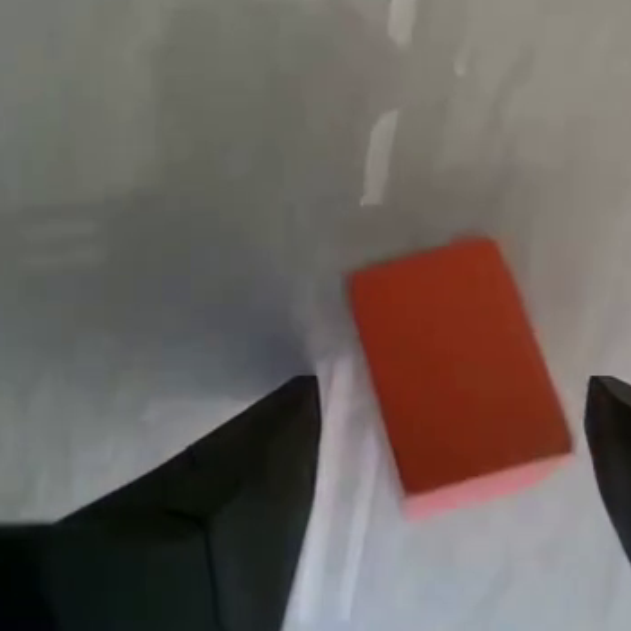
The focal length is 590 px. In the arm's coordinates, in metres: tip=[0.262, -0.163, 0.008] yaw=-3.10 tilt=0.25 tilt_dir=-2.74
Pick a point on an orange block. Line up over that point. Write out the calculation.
Orange block: at (461, 382)
Where the gripper would land: (445, 408)
Offset right in the picture ≈ 0.001 m
Offset up in the picture ≈ 0.006 m
Picture right, in the arm's axes = (cos(yaw), sin(yaw)) = (cos(-3.10), sin(-3.10)) = (-0.999, -0.042)
Picture up, in the arm's axes = (-sin(yaw), cos(yaw)) = (0.042, -0.999)
Move = offset right * picture right + offset up * picture up = 0.001 * (-0.999, -0.042) + 0.006 * (0.042, -0.999) = (-0.001, -0.006) m
Target = tip + move = (0.262, -0.163) + (-0.001, -0.006) = (0.261, -0.169) m
Length of the move = sqrt((-0.001)^2 + (-0.006)^2) = 0.006 m
Already lined up (within 0.02 m)? 0.006 < 0.02, so yes
